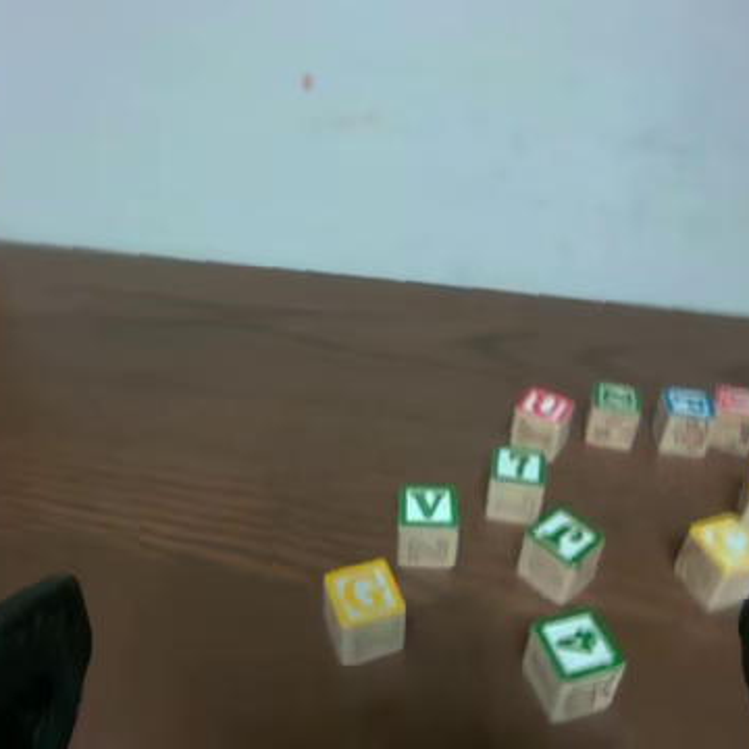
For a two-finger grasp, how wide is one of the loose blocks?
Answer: Approximately 4.1 centimeters.
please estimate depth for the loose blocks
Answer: About 32.4 centimeters from the camera.
